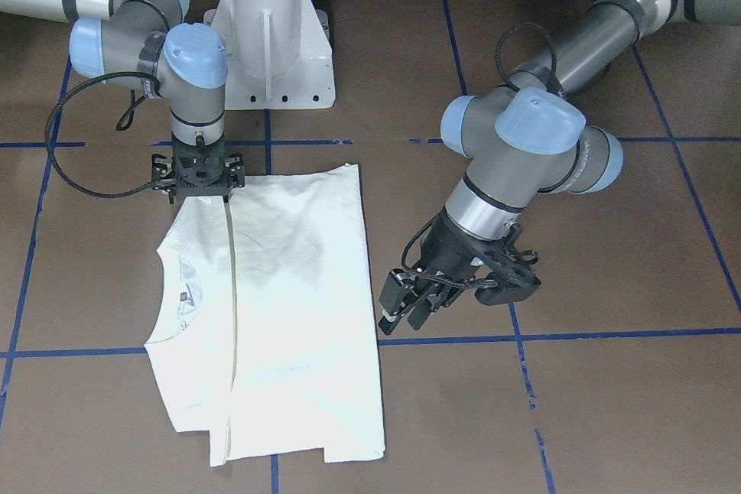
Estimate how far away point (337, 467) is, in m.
0.76
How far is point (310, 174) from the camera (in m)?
0.95
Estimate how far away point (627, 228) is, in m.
0.96
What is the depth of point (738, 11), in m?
0.69
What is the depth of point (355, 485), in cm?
75.1
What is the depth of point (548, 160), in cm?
52.5
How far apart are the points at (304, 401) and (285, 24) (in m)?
0.66
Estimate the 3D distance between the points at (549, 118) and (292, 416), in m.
0.51
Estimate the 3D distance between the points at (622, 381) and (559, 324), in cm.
12.5
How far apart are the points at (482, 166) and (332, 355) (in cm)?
37.9
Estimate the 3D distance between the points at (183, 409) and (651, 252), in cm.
83.9
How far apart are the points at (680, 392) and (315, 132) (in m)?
0.76
